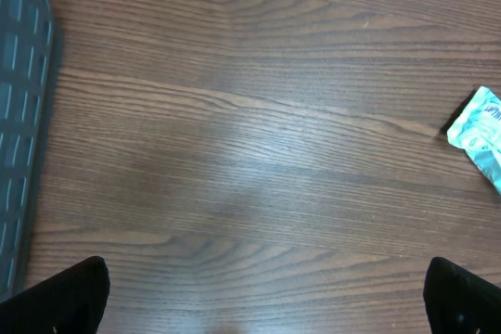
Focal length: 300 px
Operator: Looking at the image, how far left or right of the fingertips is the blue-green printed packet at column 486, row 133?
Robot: Right 10.3 inches.
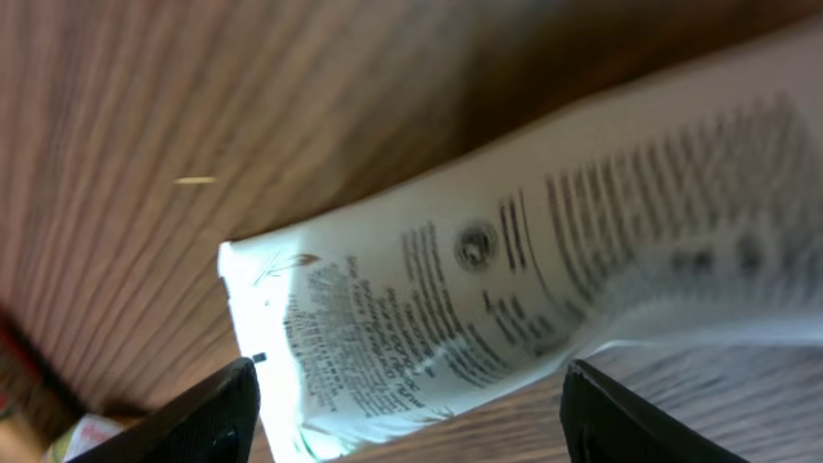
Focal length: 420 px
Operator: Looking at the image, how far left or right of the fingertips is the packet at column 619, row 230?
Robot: Right 1.7 inches.
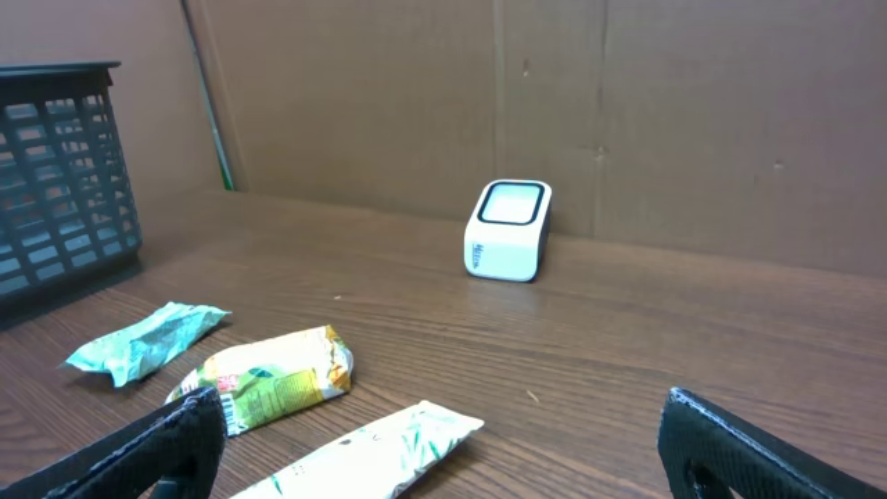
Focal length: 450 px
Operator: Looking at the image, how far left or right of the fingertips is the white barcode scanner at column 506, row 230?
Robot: Right 2.9 inches.
